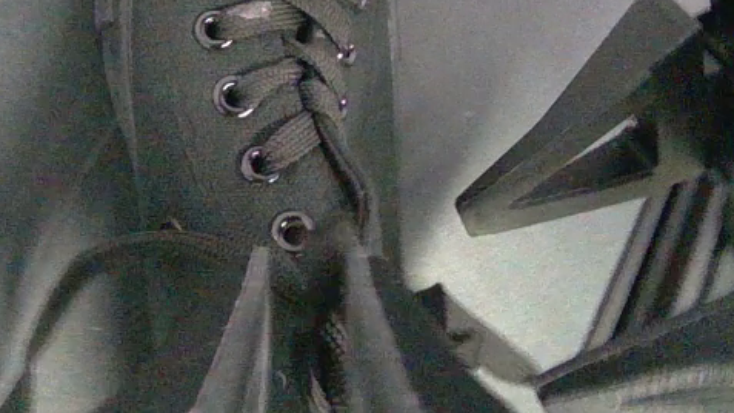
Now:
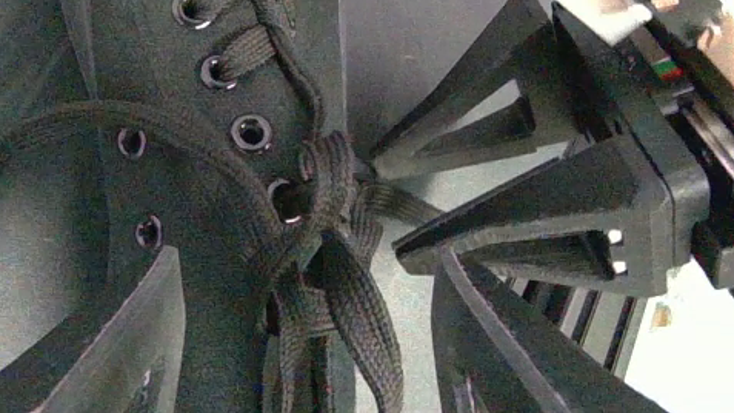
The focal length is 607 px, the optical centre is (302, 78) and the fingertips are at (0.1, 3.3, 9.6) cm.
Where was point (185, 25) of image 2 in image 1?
[226, 114]
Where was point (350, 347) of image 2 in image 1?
out of view
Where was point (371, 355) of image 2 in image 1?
out of view
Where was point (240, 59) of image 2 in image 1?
[283, 150]
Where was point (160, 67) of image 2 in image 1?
[199, 159]
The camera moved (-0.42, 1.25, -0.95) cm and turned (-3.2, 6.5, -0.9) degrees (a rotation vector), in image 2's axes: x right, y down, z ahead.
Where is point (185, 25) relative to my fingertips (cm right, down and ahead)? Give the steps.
Match in image 1: (226, 114)
Lens distortion: small
Without the rotation = (226, 114) rotated by (3.2, -6.5, 0.9) degrees = (155, 79)
Disparity in y = 79 - 25 = 54 px
Pixels from centre = 79 - 78 = 1 px
Depth = (focal length * move down - pixels from centre * move ahead) / disparity = (607 * 1.25 - 1 * (-0.95)) / 54 = (758.75 - (-0.95)) / 54 = 759.7 / 54 = 14.1 cm
Right of the camera = (x - centre x) * depth / focal length = (185 - 302) * 14.1 / 607 = -2.7 cm
Down from the camera = (y - centre y) * depth / focal length = (25 - 78) * 14.1 / 607 = -1.2 cm
Offset = (right, down, depth) - fingertips = (-2.7, -1.2, 14.1) - (0.1, 3.3, 9.6) = (-2.8, -4.5, 4.5) cm
Is that point where the fingertips would close? no
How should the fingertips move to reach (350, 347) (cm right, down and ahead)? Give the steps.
Match in image 1: out of view, so can't triangulate
Estimated depth: about 11.3 cm
Right of the camera = (x - centre x) * depth / focal length = (350 - 302) * 11.3 / 607 = 0.9 cm
Down from the camera = (y - centre y) * depth / focal length = (347 - 78) * 11.3 / 607 = 5.0 cm
Offset = (right, down, depth) - fingertips = (0.9, 5.0, 11.3) - (0.1, 3.3, 9.6) = (0.8, 1.7, 1.7) cm
Is that point where the fingertips would close? no
